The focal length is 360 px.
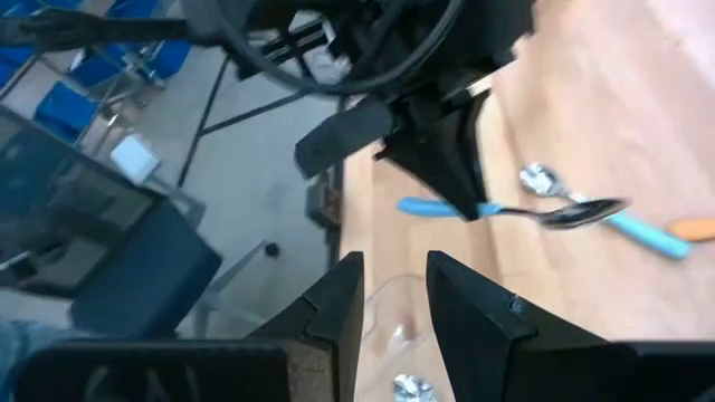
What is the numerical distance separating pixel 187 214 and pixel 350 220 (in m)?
1.09

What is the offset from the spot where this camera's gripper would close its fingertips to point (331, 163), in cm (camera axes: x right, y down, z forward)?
(-2.5, -3.9, 7.5)

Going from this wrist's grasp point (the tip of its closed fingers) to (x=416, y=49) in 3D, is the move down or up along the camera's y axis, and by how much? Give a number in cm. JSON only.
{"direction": "up", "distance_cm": 10.0}

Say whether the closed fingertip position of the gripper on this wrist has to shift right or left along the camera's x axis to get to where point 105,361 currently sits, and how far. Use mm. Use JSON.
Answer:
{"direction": "left", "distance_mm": 35}

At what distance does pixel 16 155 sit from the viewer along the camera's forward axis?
1.06 metres

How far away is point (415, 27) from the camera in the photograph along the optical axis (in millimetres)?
196

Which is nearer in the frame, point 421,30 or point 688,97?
point 421,30

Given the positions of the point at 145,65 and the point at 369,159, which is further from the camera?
the point at 145,65

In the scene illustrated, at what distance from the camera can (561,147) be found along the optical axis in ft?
1.31

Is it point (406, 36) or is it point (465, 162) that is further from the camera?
point (465, 162)

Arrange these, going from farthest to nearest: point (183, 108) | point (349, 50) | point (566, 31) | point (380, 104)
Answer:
point (183, 108) > point (566, 31) > point (349, 50) > point (380, 104)

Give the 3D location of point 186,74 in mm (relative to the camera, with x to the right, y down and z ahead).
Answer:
(-1617, -1208, 3337)

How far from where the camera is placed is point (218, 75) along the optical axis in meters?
2.99

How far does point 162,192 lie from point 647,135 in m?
1.39

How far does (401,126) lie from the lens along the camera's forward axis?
0.695 feet

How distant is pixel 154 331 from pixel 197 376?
124.6 cm

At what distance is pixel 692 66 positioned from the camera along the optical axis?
379 mm

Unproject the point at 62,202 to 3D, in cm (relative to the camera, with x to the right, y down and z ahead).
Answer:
(-97.9, -0.4, 117.2)

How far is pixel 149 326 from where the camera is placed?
3.454ft

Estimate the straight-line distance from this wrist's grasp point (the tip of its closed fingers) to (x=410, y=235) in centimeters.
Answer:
32.6

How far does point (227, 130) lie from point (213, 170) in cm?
34.5

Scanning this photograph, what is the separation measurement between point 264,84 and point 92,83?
6.294ft

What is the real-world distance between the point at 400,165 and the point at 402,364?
218 millimetres

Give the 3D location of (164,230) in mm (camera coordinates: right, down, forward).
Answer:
(-682, 94, 1255)

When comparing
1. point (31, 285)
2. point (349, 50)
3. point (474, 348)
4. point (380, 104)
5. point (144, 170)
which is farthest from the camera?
point (31, 285)

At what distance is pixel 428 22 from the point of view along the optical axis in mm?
192

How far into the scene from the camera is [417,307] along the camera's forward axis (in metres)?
0.38
